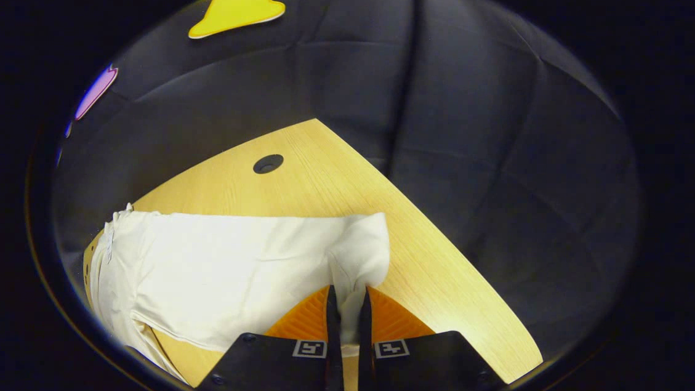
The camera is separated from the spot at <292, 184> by twenty-six centimetres.
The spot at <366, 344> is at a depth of seven centimetres.
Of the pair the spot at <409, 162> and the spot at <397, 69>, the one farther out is the spot at <409, 162>.
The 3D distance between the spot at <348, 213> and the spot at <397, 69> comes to thirty-seven centimetres.
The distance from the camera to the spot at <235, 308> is fourteen centimetres.
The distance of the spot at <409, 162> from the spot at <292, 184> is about thirty-two centimetres.
